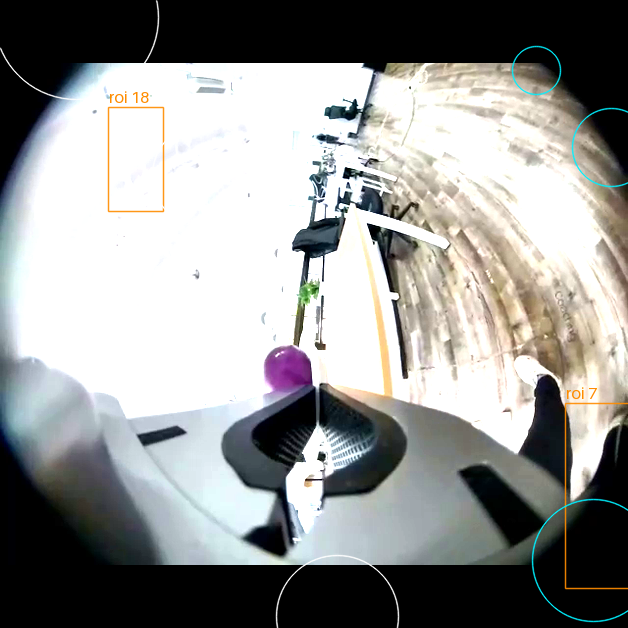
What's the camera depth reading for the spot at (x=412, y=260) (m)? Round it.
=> roughly 1.2 meters
